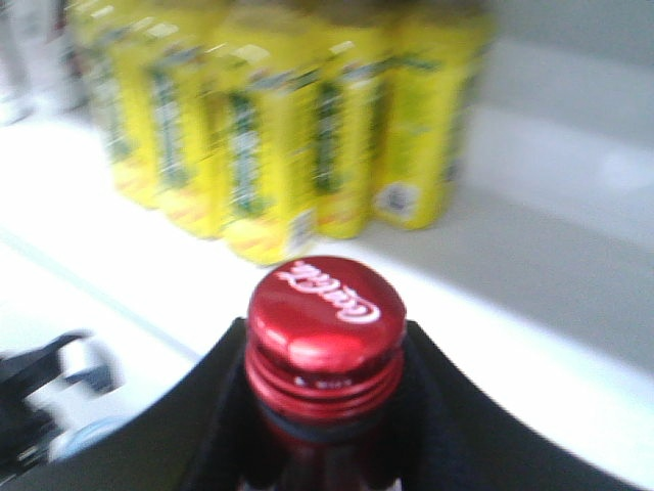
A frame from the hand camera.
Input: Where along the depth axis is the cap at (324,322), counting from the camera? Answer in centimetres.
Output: 8.1 centimetres
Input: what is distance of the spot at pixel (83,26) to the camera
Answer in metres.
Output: 0.353 metres
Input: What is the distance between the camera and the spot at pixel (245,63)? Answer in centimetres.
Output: 29.9 centimetres
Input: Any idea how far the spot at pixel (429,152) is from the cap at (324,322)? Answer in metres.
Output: 0.343 metres
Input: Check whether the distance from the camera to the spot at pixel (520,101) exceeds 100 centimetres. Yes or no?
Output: no
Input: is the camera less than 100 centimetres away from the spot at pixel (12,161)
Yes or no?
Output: yes
